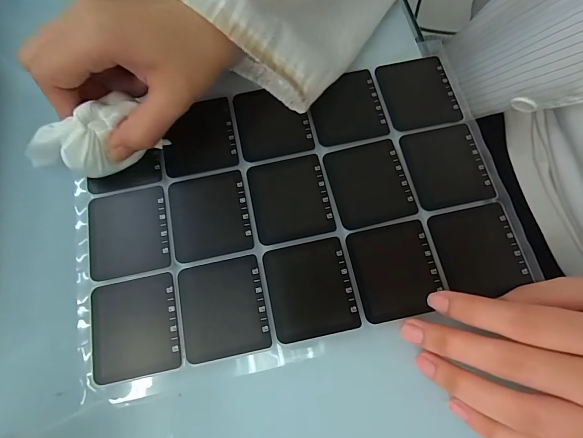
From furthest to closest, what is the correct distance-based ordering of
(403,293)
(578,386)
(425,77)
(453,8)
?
(453,8) > (425,77) > (403,293) > (578,386)

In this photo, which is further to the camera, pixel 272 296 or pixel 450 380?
pixel 272 296

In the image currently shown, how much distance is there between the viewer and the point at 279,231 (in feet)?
0.721

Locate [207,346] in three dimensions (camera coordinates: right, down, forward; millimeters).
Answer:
(-49, 74, 200)

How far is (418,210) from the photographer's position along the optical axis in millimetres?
220

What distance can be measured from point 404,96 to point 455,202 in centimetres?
8.6

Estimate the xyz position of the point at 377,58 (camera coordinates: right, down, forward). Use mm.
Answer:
(64, -119, 255)

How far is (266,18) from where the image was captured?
200mm

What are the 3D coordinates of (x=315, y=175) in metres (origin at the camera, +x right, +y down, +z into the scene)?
(0.016, -0.029, 0.230)

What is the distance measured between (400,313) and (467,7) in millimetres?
662

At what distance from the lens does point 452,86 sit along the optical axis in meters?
0.250

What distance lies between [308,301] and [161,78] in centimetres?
15.5

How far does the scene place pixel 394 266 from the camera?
21.1cm

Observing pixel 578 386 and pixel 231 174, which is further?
pixel 231 174

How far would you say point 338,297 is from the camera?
206mm

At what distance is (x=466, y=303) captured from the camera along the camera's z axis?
179mm

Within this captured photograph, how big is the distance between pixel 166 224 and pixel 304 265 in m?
0.093

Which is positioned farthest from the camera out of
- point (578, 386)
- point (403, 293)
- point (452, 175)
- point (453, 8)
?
point (453, 8)

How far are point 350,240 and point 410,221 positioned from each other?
0.040 meters

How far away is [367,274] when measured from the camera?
0.690 ft

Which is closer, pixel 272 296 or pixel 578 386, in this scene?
pixel 578 386

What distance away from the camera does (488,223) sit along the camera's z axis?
0.712 ft

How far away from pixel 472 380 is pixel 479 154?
143mm
